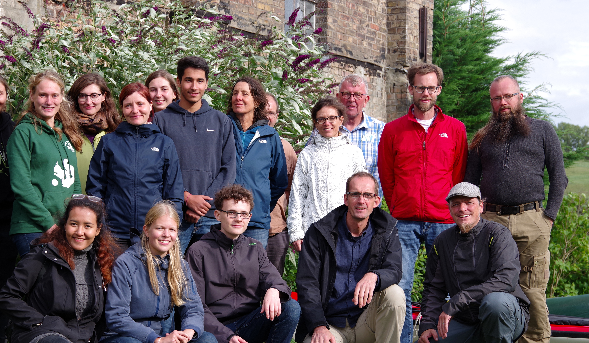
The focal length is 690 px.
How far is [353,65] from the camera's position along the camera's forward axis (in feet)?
45.3

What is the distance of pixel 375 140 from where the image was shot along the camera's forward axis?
5622 mm

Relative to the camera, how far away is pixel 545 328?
5103 mm

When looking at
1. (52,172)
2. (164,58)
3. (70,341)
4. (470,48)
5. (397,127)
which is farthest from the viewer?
(470,48)

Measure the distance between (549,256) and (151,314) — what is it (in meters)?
2.78

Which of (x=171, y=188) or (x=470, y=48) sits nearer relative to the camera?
(x=171, y=188)

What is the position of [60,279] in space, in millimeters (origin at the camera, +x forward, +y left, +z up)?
(3849, 1335, -619)

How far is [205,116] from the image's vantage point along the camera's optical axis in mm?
4817

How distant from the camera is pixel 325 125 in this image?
517cm

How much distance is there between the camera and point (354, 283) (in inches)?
179

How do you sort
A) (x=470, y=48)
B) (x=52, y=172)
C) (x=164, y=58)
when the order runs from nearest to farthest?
1. (x=52, y=172)
2. (x=164, y=58)
3. (x=470, y=48)

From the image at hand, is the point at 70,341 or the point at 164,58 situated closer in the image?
the point at 70,341

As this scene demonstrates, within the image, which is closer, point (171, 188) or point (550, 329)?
point (171, 188)

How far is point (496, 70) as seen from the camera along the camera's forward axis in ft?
67.4

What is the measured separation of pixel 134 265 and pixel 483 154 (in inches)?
108

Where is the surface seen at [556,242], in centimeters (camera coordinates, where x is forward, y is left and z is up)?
(1070, -389, -106)

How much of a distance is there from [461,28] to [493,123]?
1578 cm

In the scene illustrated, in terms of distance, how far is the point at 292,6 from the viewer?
12854 mm

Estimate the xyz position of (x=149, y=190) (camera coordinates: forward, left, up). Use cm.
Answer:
(444, 95, -12)

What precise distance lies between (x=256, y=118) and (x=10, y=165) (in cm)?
184

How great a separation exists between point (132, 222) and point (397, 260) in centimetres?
174

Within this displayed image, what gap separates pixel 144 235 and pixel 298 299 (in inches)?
42.0

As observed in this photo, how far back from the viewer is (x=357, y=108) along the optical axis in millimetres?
5503
